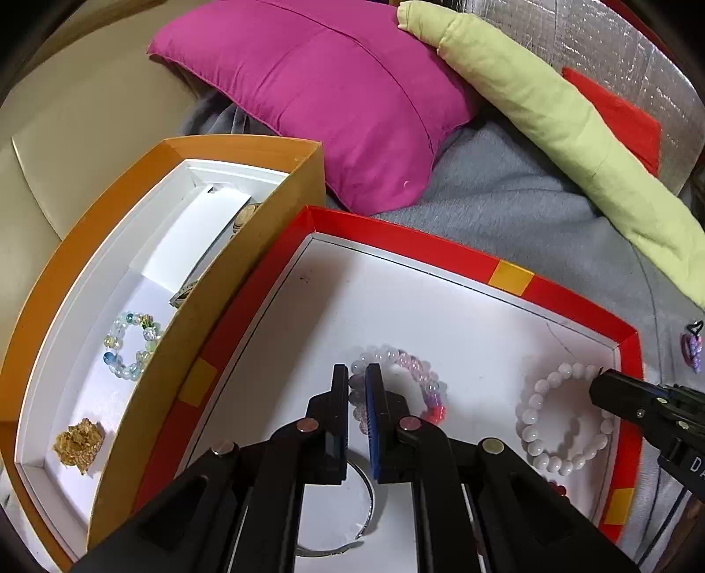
excess range of point (257, 171) relative to point (230, 299): 47 mm
camera-to-point (217, 351) distance: 129 mm
point (367, 292) camera range: 164 mm
